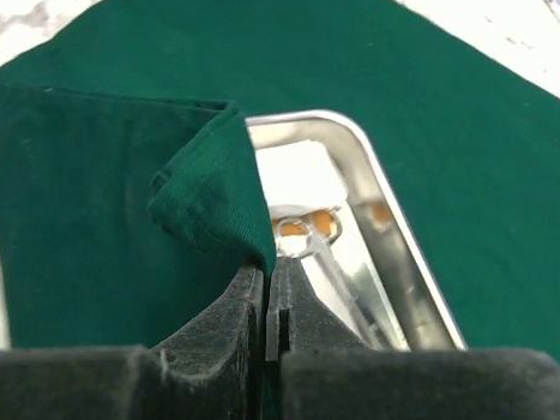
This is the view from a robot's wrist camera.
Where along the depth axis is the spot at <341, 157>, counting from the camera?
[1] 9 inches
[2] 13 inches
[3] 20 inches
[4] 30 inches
[2] 13 inches
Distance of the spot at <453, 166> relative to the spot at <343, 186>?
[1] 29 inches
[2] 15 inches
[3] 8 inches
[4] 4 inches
[4] 4 inches
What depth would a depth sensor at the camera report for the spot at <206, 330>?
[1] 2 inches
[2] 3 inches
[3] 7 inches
[2] 3 inches
